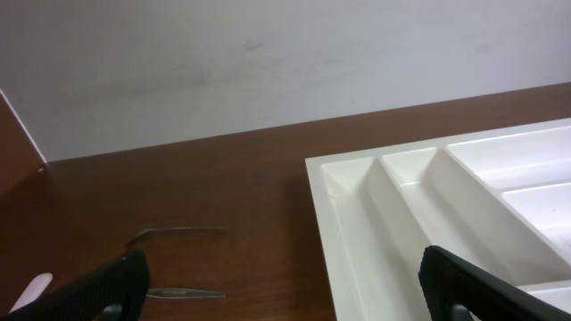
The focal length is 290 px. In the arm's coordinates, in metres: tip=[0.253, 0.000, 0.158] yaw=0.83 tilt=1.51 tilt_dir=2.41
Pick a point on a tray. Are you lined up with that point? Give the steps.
Tray: at (467, 193)
Going straight down, the gripper lands: below the picture
Gap right in the picture ≈ 0.189 m
Gap up in the picture ≈ 0.205 m
Picture right, in the arm's axes = (cos(yaw), sin(yaw)) = (cos(0.83), sin(0.83)) = (0.675, 0.738)
Picture up, in the arm's axes = (-sin(yaw), cos(yaw)) = (-0.738, 0.675)
Move = gap right × picture right + gap up × picture up = 0.189 × (0.675, 0.738) + 0.205 × (-0.738, 0.675) = (-0.024, 0.278) m
Goal = tip + move = (0.253, 0.000) + (-0.024, 0.278) = (0.229, 0.278) m
Distance to move = √((-0.024)² + 0.278²) = 0.279 m
Lined up (within 0.02 m)? 0.279 ≥ 0.02, so no
